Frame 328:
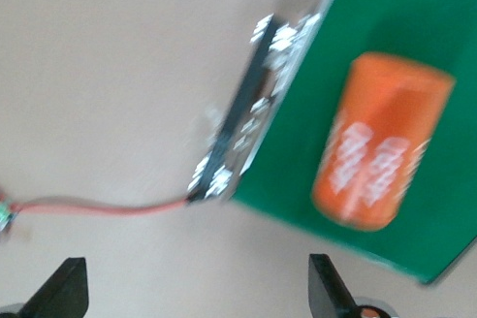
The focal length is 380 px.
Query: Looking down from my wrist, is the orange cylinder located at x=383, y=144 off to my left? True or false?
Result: false
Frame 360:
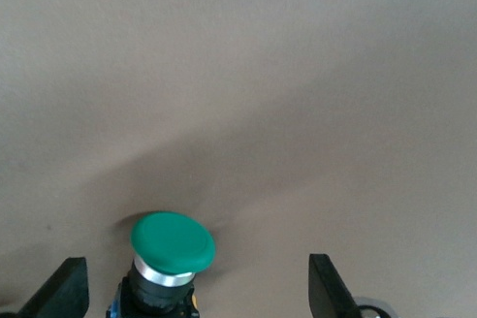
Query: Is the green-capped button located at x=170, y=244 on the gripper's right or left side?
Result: Confirmed: left.
